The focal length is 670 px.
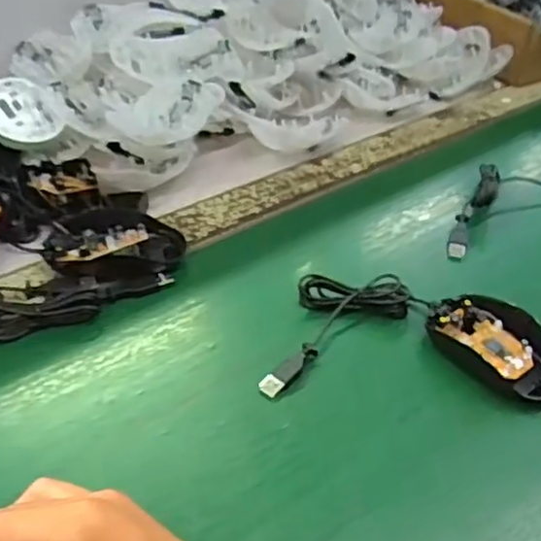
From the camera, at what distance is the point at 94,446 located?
401 millimetres

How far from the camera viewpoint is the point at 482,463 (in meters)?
0.396

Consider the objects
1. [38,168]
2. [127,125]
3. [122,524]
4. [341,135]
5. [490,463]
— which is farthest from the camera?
[341,135]

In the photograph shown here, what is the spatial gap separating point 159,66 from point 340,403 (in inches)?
14.49

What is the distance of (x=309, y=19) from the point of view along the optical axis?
2.391 feet

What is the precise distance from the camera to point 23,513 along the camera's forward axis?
0.939 feet

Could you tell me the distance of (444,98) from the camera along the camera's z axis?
0.778m

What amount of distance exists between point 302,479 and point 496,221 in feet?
1.052

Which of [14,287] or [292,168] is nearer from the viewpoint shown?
[14,287]

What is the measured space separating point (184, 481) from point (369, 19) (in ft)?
1.981

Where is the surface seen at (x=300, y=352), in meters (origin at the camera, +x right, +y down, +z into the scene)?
(0.021, 0.056, 0.454)

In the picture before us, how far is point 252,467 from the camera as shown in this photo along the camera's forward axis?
0.385 metres

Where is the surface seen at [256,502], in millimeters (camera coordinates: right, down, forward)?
(-8, 132, 368)

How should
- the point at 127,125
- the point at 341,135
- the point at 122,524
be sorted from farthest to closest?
1. the point at 341,135
2. the point at 127,125
3. the point at 122,524

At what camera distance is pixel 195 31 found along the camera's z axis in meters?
0.642

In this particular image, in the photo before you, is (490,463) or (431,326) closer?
(490,463)

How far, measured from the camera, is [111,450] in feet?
1.313

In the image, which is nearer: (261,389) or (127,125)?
(261,389)

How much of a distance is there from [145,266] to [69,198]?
0.396 feet

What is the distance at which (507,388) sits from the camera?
0.436 m

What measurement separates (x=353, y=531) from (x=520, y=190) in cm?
39.2

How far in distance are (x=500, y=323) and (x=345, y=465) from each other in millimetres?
167

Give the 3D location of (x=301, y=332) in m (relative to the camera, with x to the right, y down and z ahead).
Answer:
(0.022, 0.045, 0.472)
